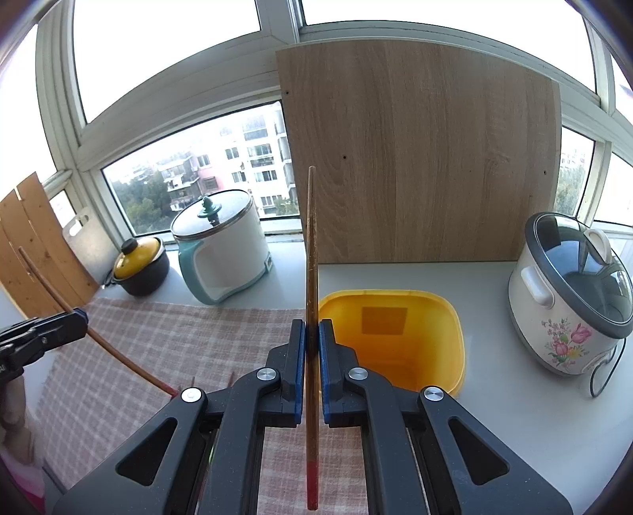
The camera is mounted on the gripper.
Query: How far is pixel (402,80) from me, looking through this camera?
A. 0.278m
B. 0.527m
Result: A. 0.278m
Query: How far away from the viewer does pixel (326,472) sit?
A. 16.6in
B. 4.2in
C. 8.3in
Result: C. 8.3in
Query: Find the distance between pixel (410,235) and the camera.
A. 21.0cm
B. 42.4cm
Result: B. 42.4cm
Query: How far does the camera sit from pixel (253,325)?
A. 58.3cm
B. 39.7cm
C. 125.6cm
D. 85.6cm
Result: B. 39.7cm
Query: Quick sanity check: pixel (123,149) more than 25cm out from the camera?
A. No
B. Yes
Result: B. Yes
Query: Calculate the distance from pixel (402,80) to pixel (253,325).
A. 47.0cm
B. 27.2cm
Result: A. 47.0cm
